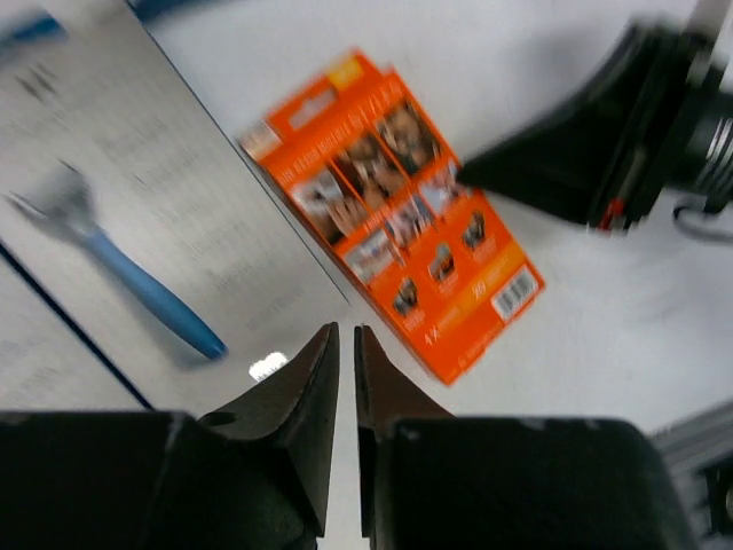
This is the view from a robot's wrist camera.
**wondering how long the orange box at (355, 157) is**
18.5 cm.

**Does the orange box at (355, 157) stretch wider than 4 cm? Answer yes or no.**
Yes.

